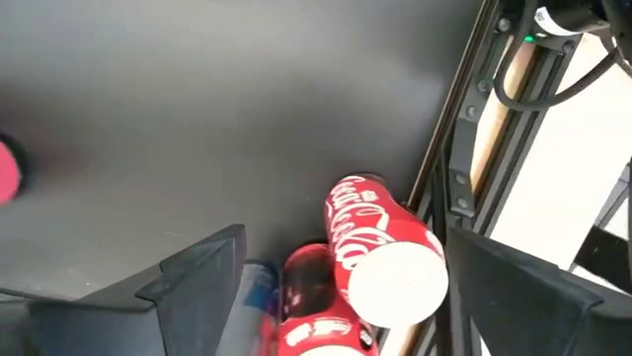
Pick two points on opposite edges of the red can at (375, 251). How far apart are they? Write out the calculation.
Real size ≈ 5.9 cm
Endpoints: (334, 259), (437, 240)
Size in the image = √((437 − 334)² + (259 − 240)²) = 105 px
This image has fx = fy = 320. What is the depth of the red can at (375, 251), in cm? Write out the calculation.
Depth = focal length × real size / size in the image = 320 × 5.9 / 105 = 18.0 cm
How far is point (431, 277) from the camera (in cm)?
17.6
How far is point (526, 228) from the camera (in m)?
0.283
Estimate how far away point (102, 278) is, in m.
0.299
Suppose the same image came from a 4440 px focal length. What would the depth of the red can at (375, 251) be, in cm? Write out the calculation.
Depth = focal length × real size / size in the image = 4440 × 5.9 / 105 = 249.5 cm
